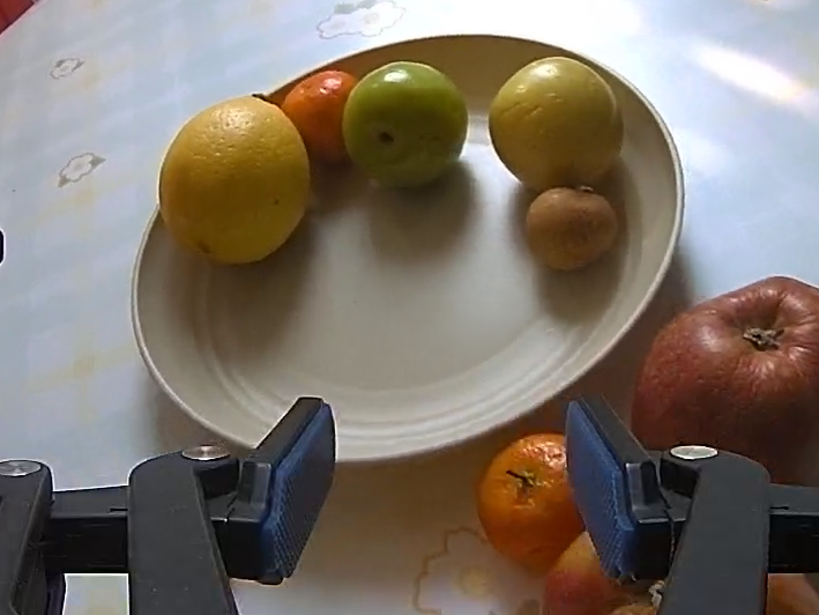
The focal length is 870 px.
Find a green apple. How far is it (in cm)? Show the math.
Location: (407, 120)
Opposite edges: (342, 125), (468, 125)
Size in the image = 468 − 342 = 126 px
Actual size ≈ 4.6 cm
Distance from the camera = focal length × actual size ÷ size in the image = 870 × 4.6 ÷ 126 = 31.8 cm
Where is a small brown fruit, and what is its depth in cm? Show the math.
Location: (570, 228)
Opposite edges: (525, 230), (618, 230)
Size in the image = 618 − 525 = 93 px
Actual size ≈ 3.0 cm
Distance from the camera = focal length × actual size ÷ size in the image = 870 × 3.0 ÷ 93 = 28.1 cm
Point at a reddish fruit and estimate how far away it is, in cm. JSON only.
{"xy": [590, 601], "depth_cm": 16.5}
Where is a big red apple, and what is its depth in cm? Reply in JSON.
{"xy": [754, 382], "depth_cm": 18.5}
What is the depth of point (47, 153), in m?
0.43
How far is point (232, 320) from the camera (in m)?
0.31
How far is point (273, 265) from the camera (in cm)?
32.4
